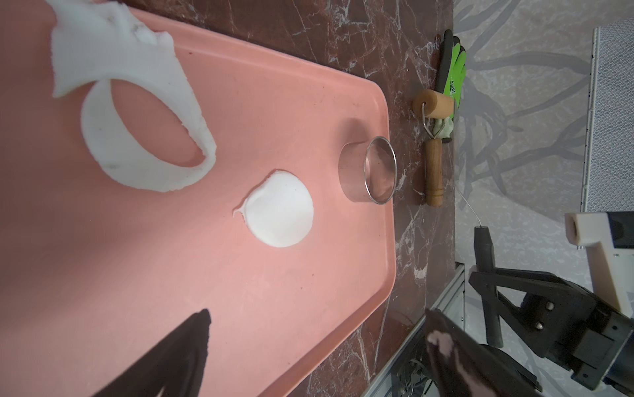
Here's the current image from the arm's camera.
Question: From the camera's view, to sweep the wooden rolling pin away from the gripper, do you sweep to the left?
Answer: no

Question: If a person described the round white dumpling wrapper as being to the left of the wooden rolling pin here, did they get it right?
Answer: yes

Question: Pulled directly away from the camera, would the wooden rolling pin lead the way ahead of the round white dumpling wrapper?
Answer: yes

Question: A robot reported the round white dumpling wrapper as the more distant object compared with the wooden rolling pin. Was that report accurate?
Answer: no

